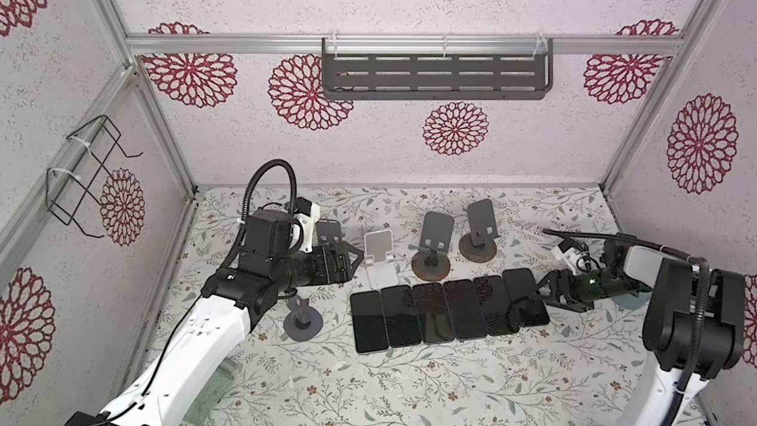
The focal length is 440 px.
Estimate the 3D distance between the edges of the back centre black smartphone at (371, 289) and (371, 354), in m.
0.154
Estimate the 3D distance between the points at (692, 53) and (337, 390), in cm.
102.8
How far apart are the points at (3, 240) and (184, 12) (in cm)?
55.2
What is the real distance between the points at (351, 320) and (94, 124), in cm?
63.3
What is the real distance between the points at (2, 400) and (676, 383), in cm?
95.3
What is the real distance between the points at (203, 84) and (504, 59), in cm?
69.6
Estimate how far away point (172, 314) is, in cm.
98.7
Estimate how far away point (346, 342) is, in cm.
94.7
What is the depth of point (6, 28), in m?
0.664
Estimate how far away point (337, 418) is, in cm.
84.4
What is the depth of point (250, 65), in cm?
100.0
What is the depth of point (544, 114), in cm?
111.9
